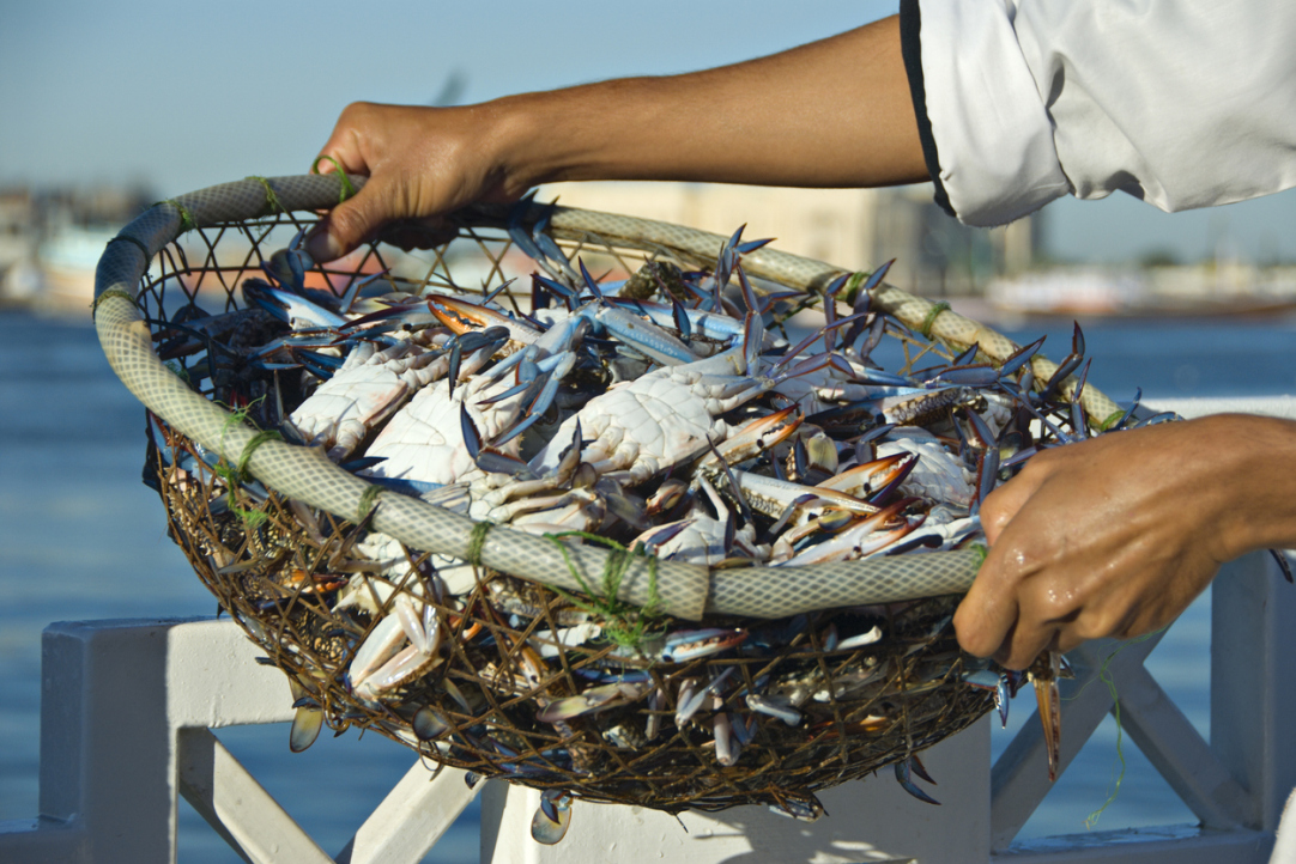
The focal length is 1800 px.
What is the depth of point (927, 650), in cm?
85.5
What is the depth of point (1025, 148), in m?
0.990
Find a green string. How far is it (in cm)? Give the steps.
Position in the image: (1116, 716)
Opposite edges: (1090, 829), (1121, 643)
Size in the image = sqrt((1121 - 1090)**2 + (829 - 643)**2) = 189 px
Physical size ~ 11.8 cm
Depth = focal length * physical size / size in the image = 1800 * 11.8 / 189 = 112.4 cm
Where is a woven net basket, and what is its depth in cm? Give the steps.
Position in the image: (524, 580)
Opposite edges: (96, 324), (928, 743)
Size in the image = sqrt((928 - 96)**2 + (743 - 324)**2) = 932 px
Physical size ~ 44.7 cm
Depth = focal length * physical size / size in the image = 1800 * 44.7 / 932 = 86.3 cm
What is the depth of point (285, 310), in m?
1.104
